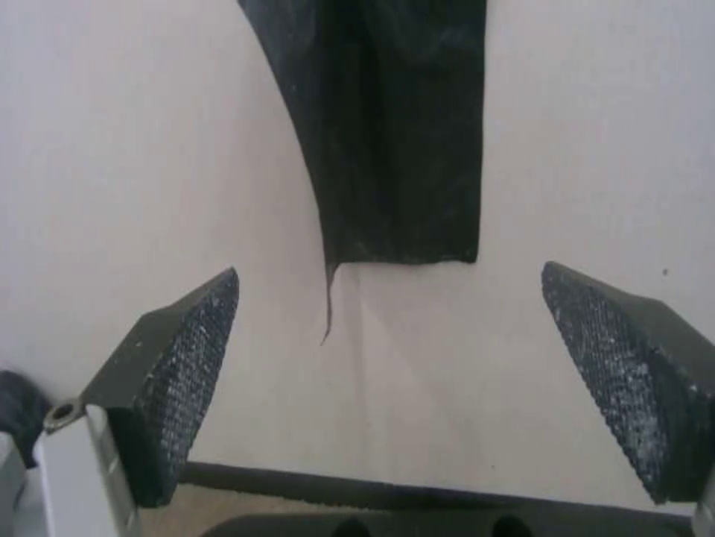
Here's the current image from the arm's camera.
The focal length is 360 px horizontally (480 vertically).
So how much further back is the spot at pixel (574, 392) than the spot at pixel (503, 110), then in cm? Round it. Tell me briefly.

About 13 cm.

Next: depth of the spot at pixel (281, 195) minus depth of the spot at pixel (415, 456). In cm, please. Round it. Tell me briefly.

-17 cm, approximately.

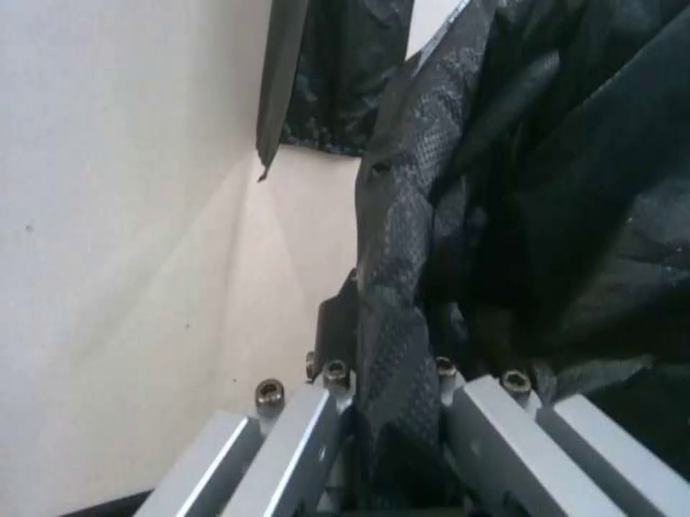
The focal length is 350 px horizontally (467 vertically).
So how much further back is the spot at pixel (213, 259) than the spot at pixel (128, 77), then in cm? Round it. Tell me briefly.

About 9 cm.

